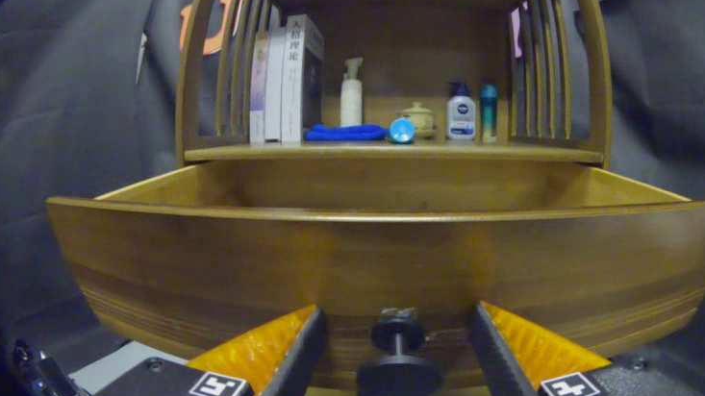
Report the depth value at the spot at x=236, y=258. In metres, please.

0.150 m

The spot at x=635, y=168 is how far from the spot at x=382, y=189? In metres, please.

0.751 m

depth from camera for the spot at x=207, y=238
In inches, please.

5.9 in

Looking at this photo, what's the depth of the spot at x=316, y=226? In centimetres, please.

13.9 cm

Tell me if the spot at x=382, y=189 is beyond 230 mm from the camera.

Yes

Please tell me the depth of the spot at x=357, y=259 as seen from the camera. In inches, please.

5.6 in

